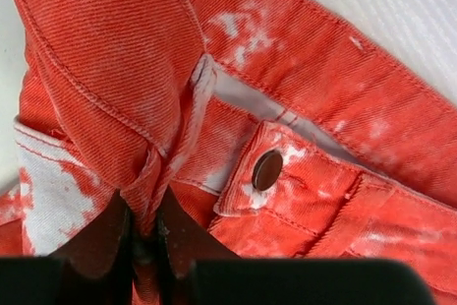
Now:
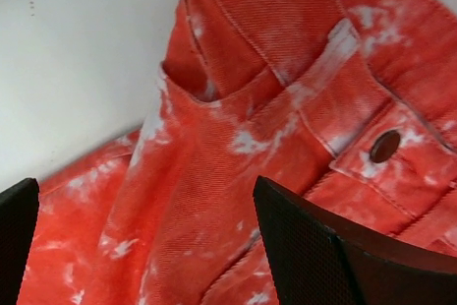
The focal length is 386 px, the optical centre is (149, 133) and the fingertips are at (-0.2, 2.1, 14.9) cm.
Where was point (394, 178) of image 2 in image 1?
[287, 199]
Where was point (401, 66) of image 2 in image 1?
[279, 72]
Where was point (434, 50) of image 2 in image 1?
[310, 50]
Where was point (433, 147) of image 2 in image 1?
[319, 158]
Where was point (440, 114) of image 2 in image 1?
[330, 116]
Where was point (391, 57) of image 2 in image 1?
[266, 64]
